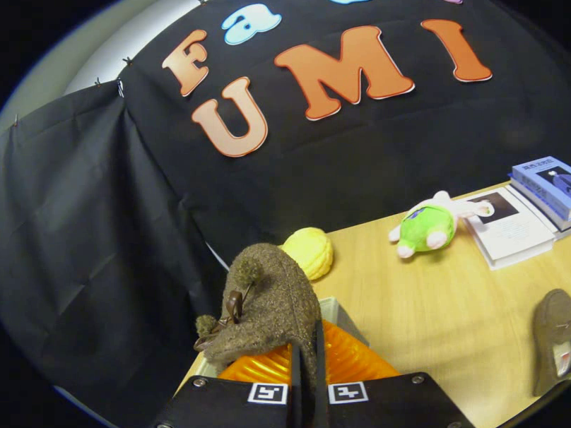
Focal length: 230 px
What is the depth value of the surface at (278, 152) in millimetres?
801
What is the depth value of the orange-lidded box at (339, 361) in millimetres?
83
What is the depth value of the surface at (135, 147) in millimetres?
917
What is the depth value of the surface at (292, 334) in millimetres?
106
